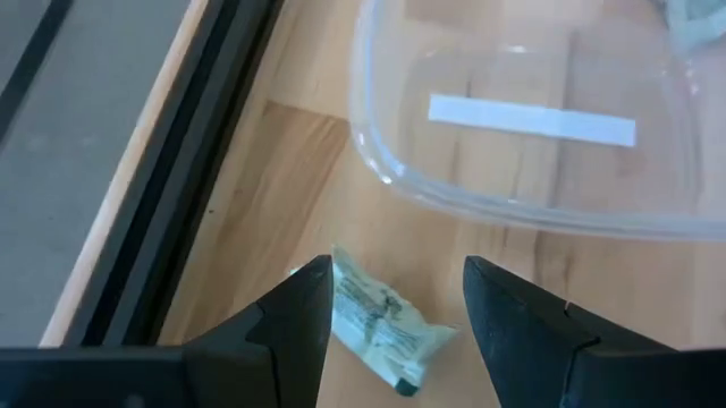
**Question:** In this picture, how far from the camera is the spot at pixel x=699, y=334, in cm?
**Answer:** The camera is 12.8 cm from the spot at pixel x=699, y=334.

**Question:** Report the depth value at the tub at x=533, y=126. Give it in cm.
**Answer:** About 14.7 cm from the camera.

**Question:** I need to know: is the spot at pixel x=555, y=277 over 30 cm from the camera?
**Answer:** no

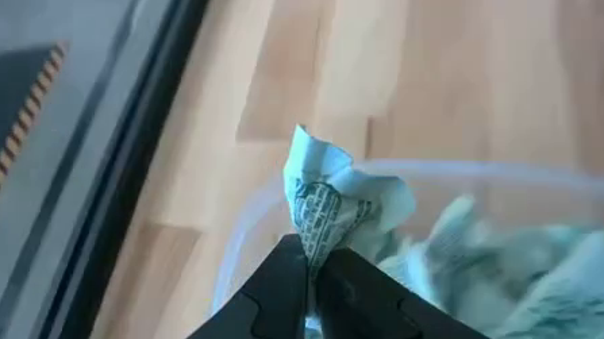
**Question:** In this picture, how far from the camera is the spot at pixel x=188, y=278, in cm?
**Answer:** The camera is 21.6 cm from the spot at pixel x=188, y=278.

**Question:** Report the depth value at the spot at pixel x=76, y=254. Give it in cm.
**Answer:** About 22.3 cm from the camera.

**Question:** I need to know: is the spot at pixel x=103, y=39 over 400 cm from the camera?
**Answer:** no

